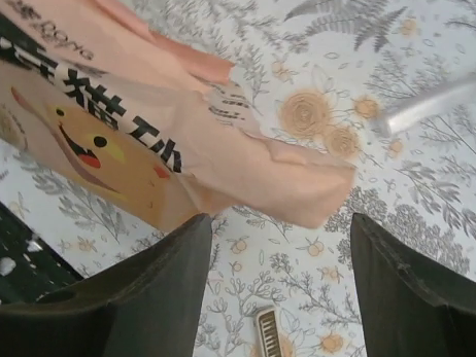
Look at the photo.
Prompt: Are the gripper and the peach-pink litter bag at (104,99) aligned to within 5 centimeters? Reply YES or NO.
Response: NO

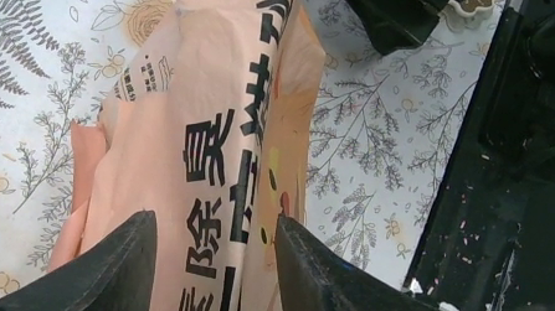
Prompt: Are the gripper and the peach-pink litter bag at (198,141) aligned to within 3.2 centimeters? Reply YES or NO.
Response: YES

